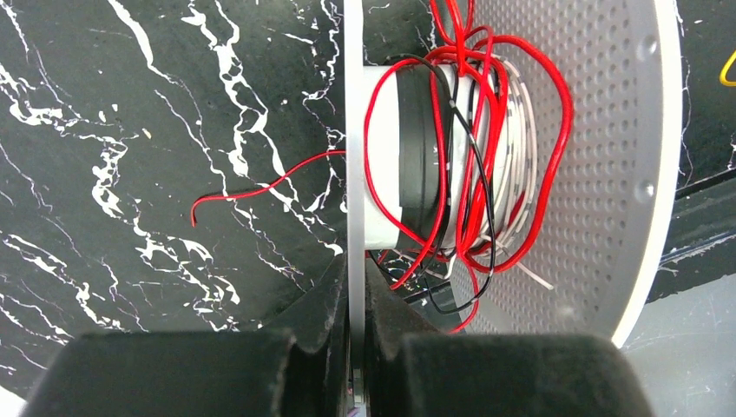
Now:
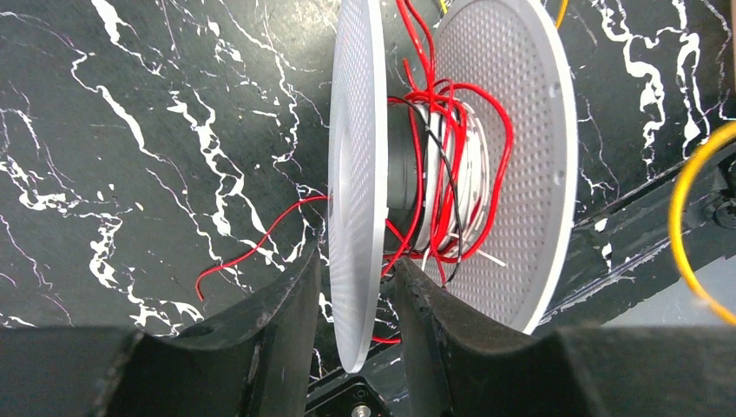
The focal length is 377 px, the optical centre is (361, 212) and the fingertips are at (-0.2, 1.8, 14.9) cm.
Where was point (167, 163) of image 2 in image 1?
[179, 87]
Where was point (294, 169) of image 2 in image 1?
[327, 110]
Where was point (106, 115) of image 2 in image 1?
[107, 19]
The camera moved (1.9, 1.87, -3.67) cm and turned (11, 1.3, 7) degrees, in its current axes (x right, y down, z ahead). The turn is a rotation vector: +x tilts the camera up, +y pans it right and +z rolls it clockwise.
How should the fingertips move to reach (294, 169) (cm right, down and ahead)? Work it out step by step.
Match in image 1: (327, 110)
Lens distortion: small
With the camera's turn undone = (327, 110) rotated by (-11, -1.3, -7) degrees = (312, 190)
Parallax in y = 190 - 169 = 21 px
Pixels from centre = 190 - 212 = -22 px
Depth = (focal length * move down - pixels from centre * move ahead) / parallax = (377 * 1.87 - (-22) * (-3.67)) / 21 = (704.99 - 80.74) / 21 = 624.25 / 21 = 29.7 cm
Right of the camera = (x - centre x) * depth / focal length = (294 - 361) * 29.7 / 377 = -5.3 cm
Down from the camera = (y - centre y) * depth / focal length = (169 - 212) * 29.7 / 377 = -3.4 cm
Offset = (right, down, depth) - fingertips = (-5.3, -3.4, 29.7) - (-0.2, 1.8, 14.9) = (-5.1, -5.2, 14.8) cm
Would closing now pinch that exact spot? no
